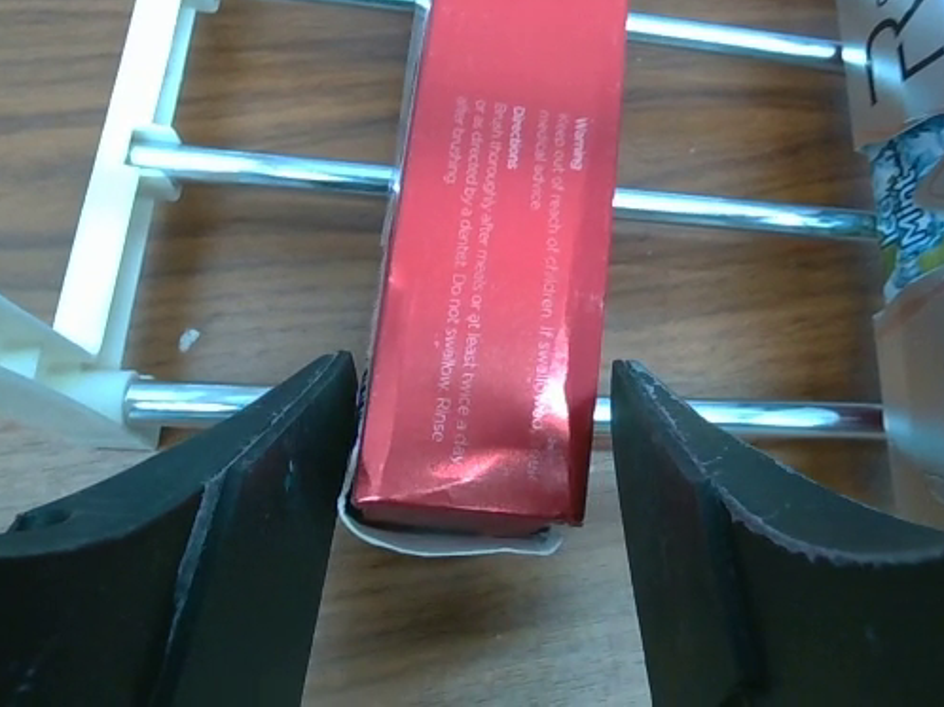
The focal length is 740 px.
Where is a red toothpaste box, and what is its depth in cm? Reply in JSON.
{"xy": [482, 383], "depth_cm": 12.1}
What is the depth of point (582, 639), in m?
0.18
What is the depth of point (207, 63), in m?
0.22
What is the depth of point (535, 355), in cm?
12.4
